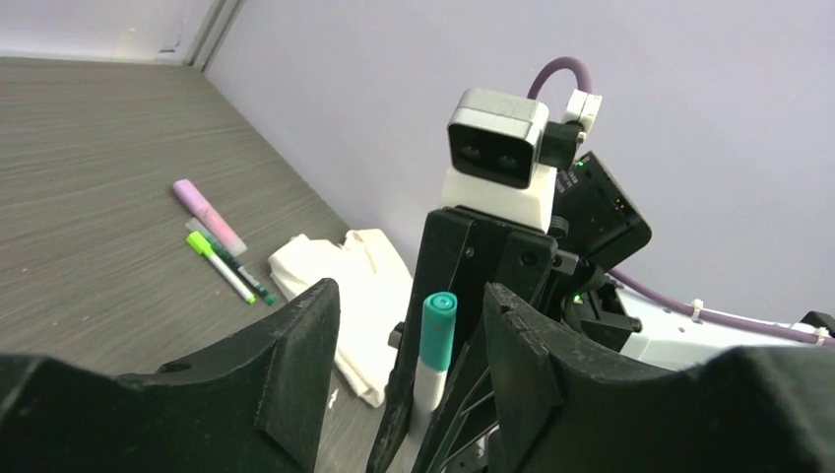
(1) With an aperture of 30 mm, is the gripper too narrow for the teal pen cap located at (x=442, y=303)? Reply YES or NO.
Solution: NO.
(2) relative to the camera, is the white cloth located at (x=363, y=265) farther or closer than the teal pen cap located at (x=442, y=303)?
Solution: Farther.
